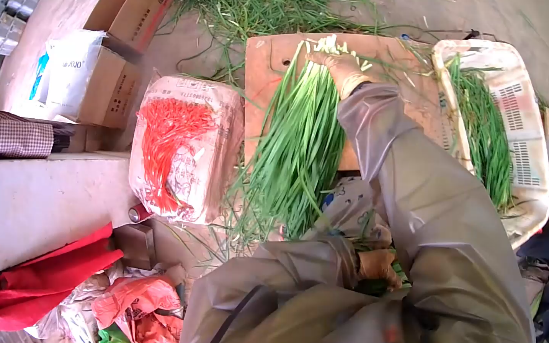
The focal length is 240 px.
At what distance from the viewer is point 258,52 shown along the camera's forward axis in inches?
22.03

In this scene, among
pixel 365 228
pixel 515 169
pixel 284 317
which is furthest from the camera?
pixel 515 169

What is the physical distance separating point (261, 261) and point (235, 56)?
0.83 meters

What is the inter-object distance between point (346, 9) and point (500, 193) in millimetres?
974

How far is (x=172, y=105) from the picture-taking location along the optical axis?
2.235 ft

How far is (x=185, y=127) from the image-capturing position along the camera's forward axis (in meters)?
0.69

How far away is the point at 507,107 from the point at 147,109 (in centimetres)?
134.0

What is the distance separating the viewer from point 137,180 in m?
0.76

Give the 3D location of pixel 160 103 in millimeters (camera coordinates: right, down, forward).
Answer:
(-389, -230, 705)

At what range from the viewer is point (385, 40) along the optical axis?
0.51 m

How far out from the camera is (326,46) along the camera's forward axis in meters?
0.37

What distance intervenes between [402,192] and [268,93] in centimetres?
41.1

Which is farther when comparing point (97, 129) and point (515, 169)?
point (97, 129)

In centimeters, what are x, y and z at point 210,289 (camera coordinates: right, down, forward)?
(-9.6, 16.9, 30.2)

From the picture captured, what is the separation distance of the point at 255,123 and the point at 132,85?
0.79 meters

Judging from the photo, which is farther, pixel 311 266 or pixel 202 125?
pixel 202 125

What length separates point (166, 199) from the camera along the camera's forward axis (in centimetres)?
73.7

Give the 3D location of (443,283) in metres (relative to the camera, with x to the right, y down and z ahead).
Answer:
(0.170, 0.114, 0.173)

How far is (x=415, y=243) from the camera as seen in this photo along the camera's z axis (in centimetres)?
22.7

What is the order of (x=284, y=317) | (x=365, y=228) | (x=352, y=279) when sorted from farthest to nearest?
(x=365, y=228) > (x=352, y=279) > (x=284, y=317)

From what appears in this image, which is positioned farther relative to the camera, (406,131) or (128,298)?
(128,298)

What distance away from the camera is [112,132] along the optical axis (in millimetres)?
946

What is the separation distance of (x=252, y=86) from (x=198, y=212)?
1.434 ft
